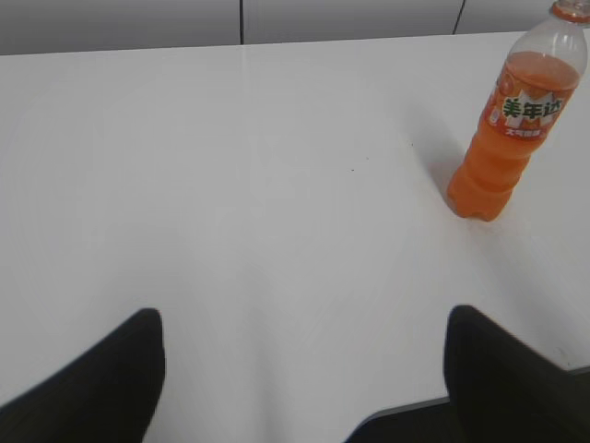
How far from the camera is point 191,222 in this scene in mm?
450

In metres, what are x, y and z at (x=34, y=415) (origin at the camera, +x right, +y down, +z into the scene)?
(-0.040, 0.032, 0.070)

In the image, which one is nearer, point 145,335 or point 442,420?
point 145,335

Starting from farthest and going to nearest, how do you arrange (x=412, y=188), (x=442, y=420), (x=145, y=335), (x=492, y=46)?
1. (x=492, y=46)
2. (x=412, y=188)
3. (x=442, y=420)
4. (x=145, y=335)

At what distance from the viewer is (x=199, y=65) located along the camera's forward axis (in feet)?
2.16

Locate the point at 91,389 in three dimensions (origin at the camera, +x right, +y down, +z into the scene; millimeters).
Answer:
(-35, 31, 79)

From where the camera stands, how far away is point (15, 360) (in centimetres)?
34.6

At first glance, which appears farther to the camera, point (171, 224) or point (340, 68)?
point (340, 68)

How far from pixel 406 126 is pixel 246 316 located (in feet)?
1.09

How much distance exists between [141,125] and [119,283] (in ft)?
0.75

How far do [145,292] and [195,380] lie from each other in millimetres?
93

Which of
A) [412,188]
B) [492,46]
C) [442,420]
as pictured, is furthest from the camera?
[492,46]

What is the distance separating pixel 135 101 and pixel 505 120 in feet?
1.44

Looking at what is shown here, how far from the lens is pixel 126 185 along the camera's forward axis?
481 millimetres

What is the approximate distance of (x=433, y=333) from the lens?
380mm

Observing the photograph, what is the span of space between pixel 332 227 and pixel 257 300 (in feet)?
0.37

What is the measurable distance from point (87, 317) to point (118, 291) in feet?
0.10

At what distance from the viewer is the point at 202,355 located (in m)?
0.36

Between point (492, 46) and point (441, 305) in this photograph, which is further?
point (492, 46)

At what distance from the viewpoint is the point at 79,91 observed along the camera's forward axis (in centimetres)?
59.4

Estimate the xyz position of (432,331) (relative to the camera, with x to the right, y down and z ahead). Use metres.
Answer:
(0.115, 0.105, 0.382)

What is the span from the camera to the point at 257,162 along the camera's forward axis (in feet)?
1.70

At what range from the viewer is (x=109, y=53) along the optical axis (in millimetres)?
667
